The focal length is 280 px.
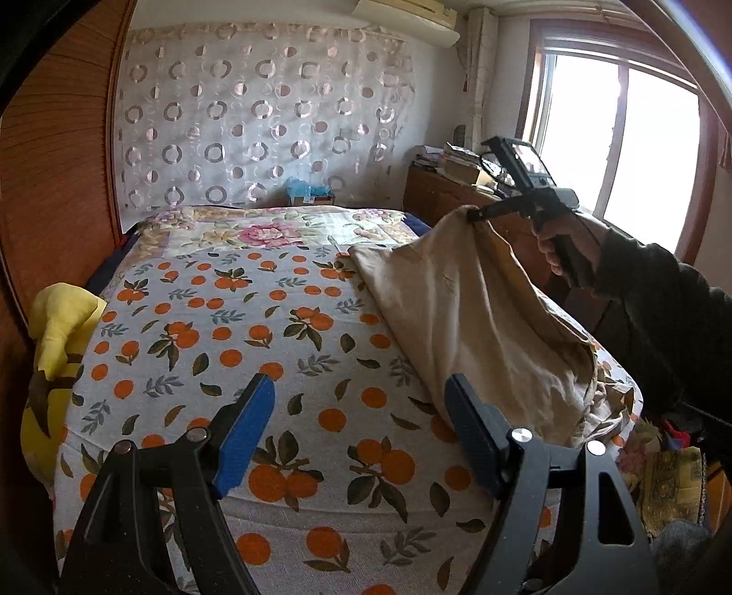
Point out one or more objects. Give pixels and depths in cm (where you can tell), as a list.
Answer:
- orange-print sheet (229, 329): 24.4 cm
- beige cloth (476, 320): 28.5 cm
- floral quilt (256, 233): 106.5 cm
- cluttered wooden dresser (456, 188): 168.8 cm
- yellow plush toy (60, 338)

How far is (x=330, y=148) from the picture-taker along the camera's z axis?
1794 millimetres

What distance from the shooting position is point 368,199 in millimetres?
2112

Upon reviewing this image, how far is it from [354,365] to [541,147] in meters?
2.128

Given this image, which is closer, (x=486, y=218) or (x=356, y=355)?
(x=356, y=355)

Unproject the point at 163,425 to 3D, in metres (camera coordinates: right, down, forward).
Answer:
(-0.136, 0.081, 0.151)

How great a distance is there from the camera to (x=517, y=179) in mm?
276

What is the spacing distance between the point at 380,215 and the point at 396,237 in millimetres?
269

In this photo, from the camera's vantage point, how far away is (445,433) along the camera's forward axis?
7.57 inches

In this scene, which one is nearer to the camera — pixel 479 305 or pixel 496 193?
pixel 479 305

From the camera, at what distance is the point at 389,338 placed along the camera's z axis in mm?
273

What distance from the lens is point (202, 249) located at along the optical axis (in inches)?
34.59

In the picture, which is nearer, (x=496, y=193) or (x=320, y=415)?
(x=320, y=415)

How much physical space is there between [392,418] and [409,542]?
9.4 centimetres

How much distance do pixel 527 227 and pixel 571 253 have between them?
124.3cm

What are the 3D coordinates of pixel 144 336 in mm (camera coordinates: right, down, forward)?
(-203, 25, 212)

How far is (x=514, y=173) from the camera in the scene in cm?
27.6

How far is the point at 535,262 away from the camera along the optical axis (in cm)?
127.7
